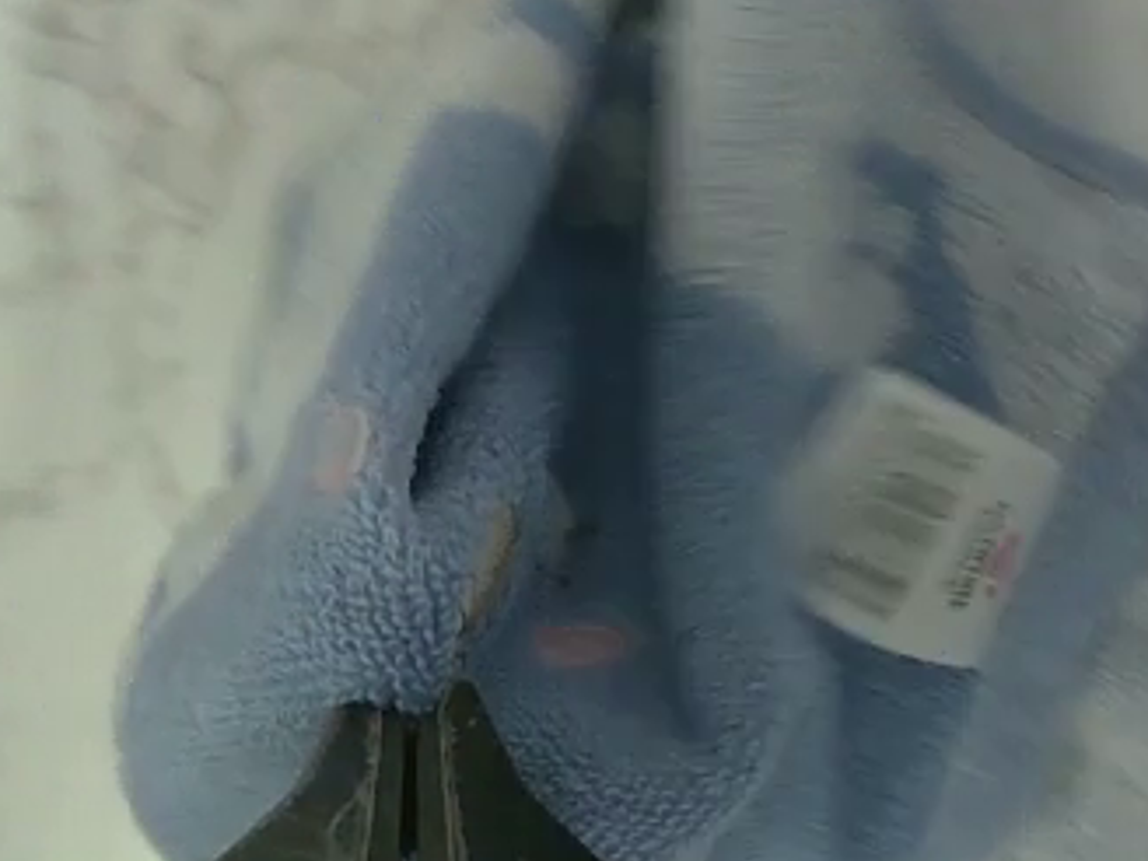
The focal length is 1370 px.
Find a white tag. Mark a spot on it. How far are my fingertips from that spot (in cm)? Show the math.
Where the fingertips would meet: at (413, 709), depth: about 14.9 cm
White tag: at (922, 505), depth: about 19.1 cm
Ahead = object depth - fingertip depth = 19.1 - 14.9 = 4.2 cm
Right of the fingertips: about 7.1 cm
Down from the fingertips: about -2.2 cm
Straight-line distance = sqrt(ahead^2 + right^2 + down^2) = sqrt(4.2^2 + 7.1^2 + (-2.2)^2) = 8.5 cm
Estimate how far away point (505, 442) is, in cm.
15.6
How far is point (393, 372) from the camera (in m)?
0.15
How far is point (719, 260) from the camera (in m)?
0.18
